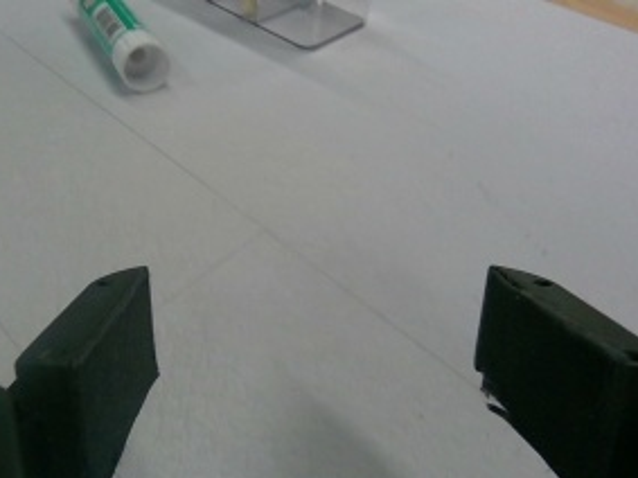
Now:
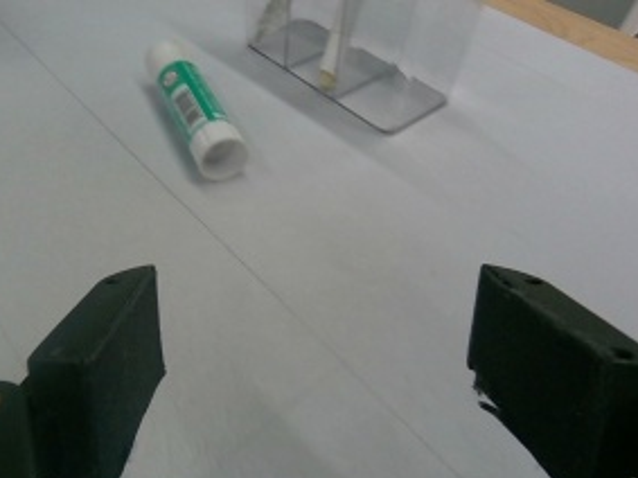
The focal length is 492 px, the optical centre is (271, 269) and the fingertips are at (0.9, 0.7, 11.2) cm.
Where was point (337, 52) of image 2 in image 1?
out of view
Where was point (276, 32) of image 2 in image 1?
out of view
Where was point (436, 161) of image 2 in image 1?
[356, 72]
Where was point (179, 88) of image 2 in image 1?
[99, 7]
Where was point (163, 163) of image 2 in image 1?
[88, 79]
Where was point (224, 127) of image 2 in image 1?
[143, 35]
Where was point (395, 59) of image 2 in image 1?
out of view
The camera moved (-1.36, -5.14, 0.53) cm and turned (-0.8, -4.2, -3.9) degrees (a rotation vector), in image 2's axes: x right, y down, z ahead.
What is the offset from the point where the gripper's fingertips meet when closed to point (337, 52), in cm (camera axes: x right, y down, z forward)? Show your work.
Same point in image 1: out of view, so can't triangulate
Depth ≈ 26.0 cm
Right of the camera = (x - centre x) × depth / focal length = (337 - 271) × 26.0 / 492 = 3.5 cm
Down from the camera = (y - centre y) × depth / focal length = (52 - 269) × 26.0 / 492 = -11.5 cm
From the fingertips = (right, down, depth) - fingertips = (3.5, -11.5, 26.0) - (0.9, 0.7, 11.2) = (2.6, -12.2, 14.8) cm
If I closed now, would that point be between the fingertips? no
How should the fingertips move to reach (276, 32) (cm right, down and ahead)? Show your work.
Same point in image 1: out of view, so can't triangulate
Depth ≈ 29.5 cm
Right of the camera = (x - centre x) × depth / focal length = (276 - 271) × 29.5 / 492 = 0.3 cm
Down from the camera = (y - centre y) × depth / focal length = (32 - 269) × 29.5 / 492 = -14.2 cm
From the fingertips = (right, down, depth) - fingertips = (0.3, -14.2, 29.5) - (0.9, 0.7, 11.2) = (-0.6, -14.9, 18.3) cm
If I closed now, would that point be between the fingertips? no
